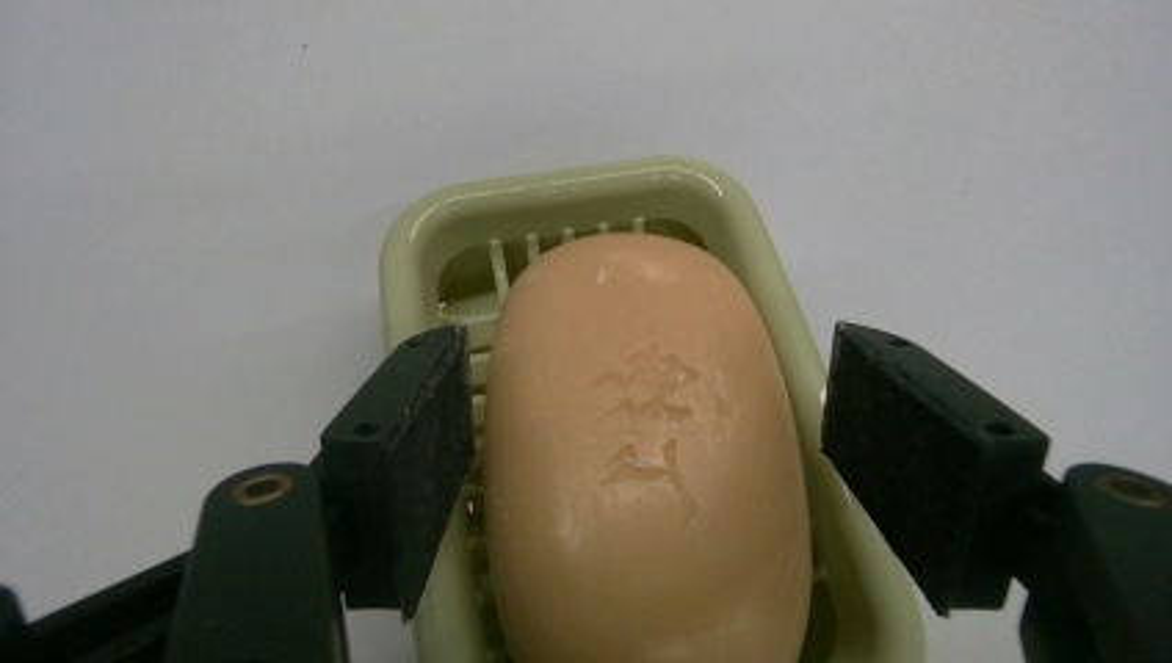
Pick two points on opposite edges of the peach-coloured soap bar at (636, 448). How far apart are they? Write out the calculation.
Physical size ≈ 4.1 cm
Opposite edges: (487, 448), (797, 448)
Size in pixels = 797 − 487 = 310 px
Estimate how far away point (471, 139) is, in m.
0.18
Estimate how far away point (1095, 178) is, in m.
0.18
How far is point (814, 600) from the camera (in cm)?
11.3
